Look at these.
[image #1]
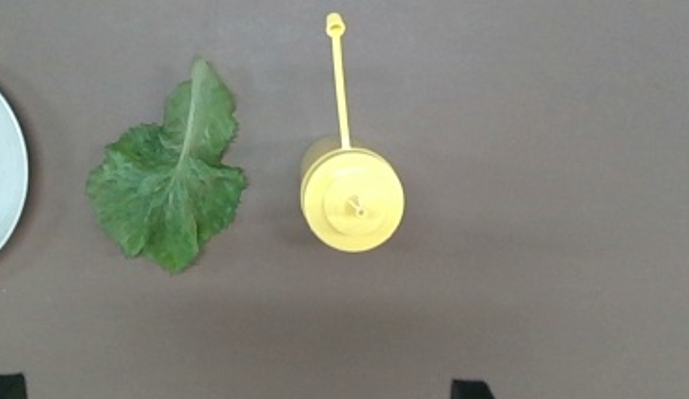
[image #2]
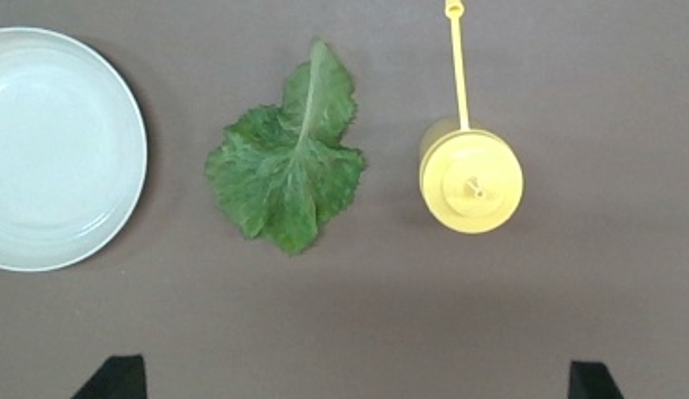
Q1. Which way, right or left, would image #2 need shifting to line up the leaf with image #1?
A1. Left.

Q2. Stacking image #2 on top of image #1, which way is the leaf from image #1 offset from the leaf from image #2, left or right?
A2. Left.

